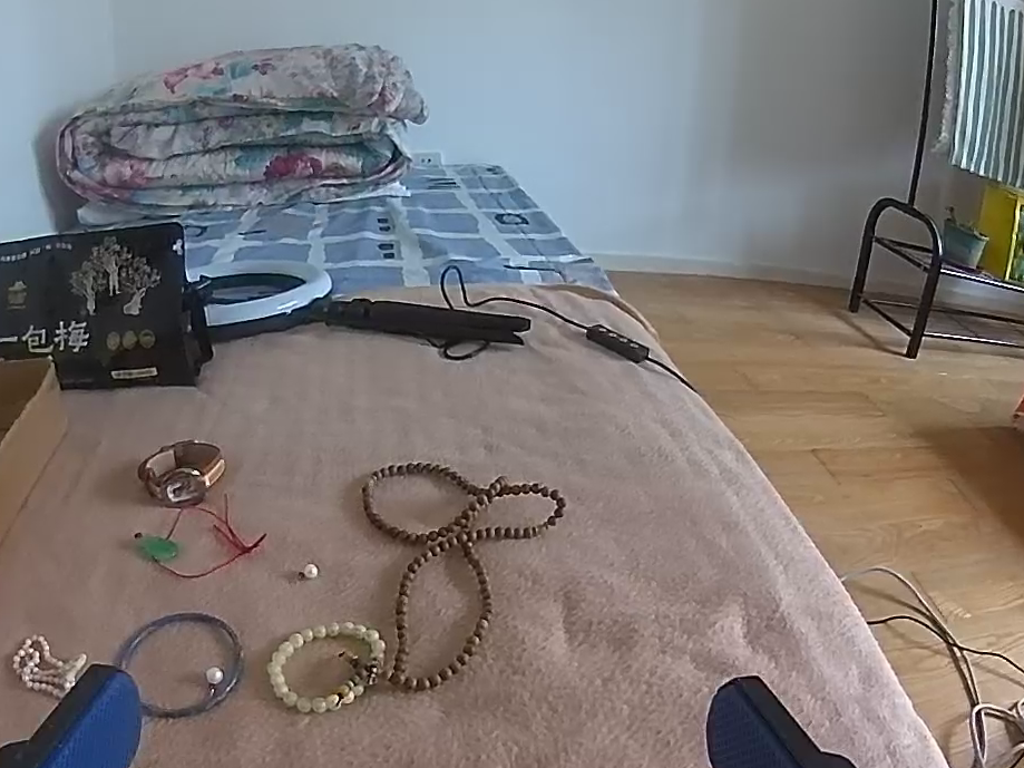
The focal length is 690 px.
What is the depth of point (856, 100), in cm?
156.3
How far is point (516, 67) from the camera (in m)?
1.567
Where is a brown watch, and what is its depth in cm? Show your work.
Pixel: (179, 474)
Edge pixels: (148, 491), (222, 454)
Apparent size = √((222 - 148)² + (491 - 454)²) = 83 px
True size ≈ 6.0 cm
Depth = focal length × true size / apparent size = 690 × 6.0 / 83 = 49.9 cm
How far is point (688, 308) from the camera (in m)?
1.680
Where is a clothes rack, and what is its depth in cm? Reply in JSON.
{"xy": [928, 258], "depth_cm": 148.0}
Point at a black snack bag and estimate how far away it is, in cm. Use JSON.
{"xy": [106, 302], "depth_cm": 59.0}
